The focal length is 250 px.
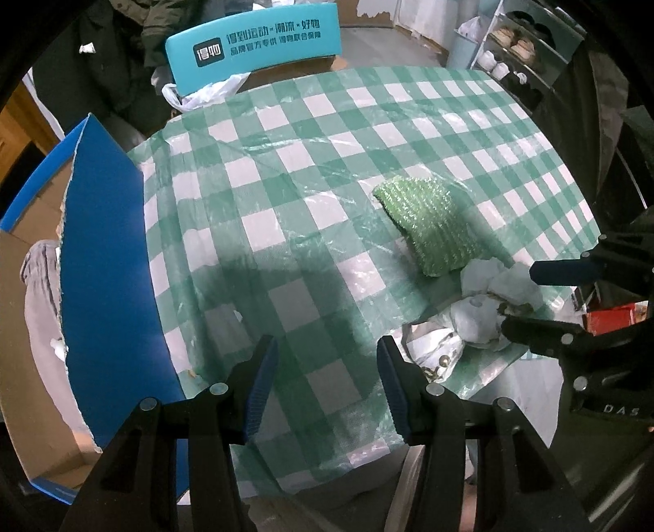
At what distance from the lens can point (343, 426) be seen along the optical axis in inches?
6.24

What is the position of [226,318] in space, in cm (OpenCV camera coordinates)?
(-7.3, 3.1, 17.3)

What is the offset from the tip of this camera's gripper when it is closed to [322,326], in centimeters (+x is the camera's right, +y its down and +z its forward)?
(-0.2, 0.4, 5.6)

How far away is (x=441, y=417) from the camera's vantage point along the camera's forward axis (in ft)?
0.198

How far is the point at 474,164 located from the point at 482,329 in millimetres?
224

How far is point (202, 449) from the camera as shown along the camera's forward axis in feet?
0.157

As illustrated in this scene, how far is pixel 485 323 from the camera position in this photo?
0.143 m

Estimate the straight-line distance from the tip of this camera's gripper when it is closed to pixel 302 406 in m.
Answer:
0.069

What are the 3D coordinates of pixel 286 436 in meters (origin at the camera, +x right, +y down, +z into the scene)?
(-0.028, 0.115, 0.152)

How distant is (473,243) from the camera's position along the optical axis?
0.714 ft

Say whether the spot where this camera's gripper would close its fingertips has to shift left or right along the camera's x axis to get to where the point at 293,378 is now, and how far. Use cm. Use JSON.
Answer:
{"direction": "left", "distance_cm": 2.3}

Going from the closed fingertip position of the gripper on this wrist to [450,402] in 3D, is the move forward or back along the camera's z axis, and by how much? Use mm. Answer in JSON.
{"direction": "back", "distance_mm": 64}

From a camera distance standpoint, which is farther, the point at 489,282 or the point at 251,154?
the point at 251,154

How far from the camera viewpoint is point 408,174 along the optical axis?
9.49 inches

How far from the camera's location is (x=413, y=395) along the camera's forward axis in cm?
7.5

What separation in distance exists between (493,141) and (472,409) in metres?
0.371

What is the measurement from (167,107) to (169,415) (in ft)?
2.873

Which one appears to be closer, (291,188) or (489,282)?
(489,282)

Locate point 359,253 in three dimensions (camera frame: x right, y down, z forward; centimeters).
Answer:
(2.9, -1.9, 21.1)

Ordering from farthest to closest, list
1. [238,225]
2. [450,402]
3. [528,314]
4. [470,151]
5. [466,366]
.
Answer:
[470,151]
[238,225]
[466,366]
[528,314]
[450,402]

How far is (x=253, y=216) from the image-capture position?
0.678 ft

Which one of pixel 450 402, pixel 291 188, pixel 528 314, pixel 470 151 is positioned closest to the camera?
pixel 450 402

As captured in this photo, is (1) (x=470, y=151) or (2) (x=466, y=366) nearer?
(2) (x=466, y=366)

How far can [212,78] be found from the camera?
31.8cm

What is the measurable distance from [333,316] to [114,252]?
177mm

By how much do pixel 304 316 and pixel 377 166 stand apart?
0.168 meters

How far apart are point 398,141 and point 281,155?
13.5 cm
